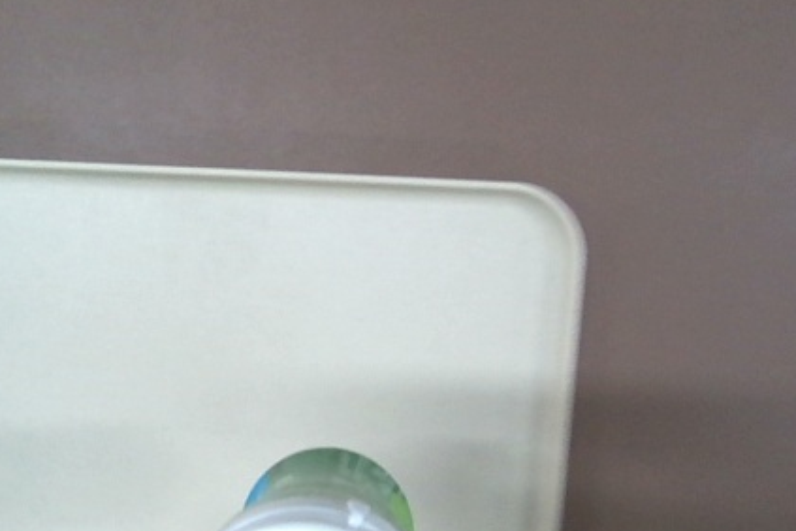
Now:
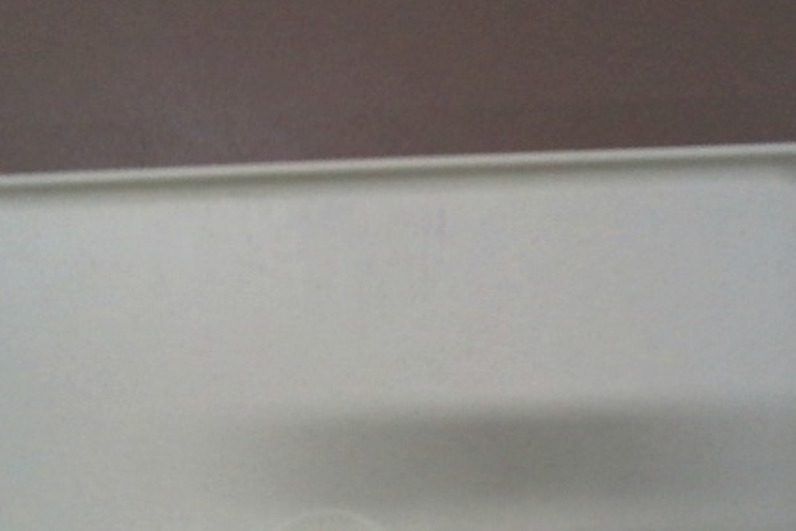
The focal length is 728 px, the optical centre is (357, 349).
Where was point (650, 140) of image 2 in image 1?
[420, 170]
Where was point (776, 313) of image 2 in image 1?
[500, 303]
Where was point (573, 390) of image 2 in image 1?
[351, 347]
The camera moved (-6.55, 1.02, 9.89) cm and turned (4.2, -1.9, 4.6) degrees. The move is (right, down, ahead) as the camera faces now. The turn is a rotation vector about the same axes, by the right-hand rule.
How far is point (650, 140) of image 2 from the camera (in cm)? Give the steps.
In image 1: (420, 170)
Lens distortion: small
Corrected for the turn = (420, 170) rotated by (-4.2, 1.9, -4.6) degrees = (431, 220)
Parallax in x = 431 − 650 = -219 px
Pixels from centre = 431 − 357 = 74 px
Depth = (focal length × move right − pixels from centre × move ahead) / parallax = (728 × (-6.55) − 74 × 9.89) / (-219) = (-4768.4 − 731.86) / (-219) = -5500.26 / (-219) = 25.1 cm
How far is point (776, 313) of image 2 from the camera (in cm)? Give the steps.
In image 1: (500, 303)
Lens distortion: small
Corrected for the turn = (500, 303) rotated by (-4.2, 1.9, -4.6) degrees = (523, 344)
Parallax in x = 523 − 776 = -253 px
Pixels from centre = 523 − 357 = 166 px
Depth = (focal length × move right − pixels from centre × move ahead) / parallax = (728 × (-6.55) − 166 × 9.89) / (-253) = (-4768.4 − 1641.74) / (-253) = -6410.14 / (-253) = 25.3 cm
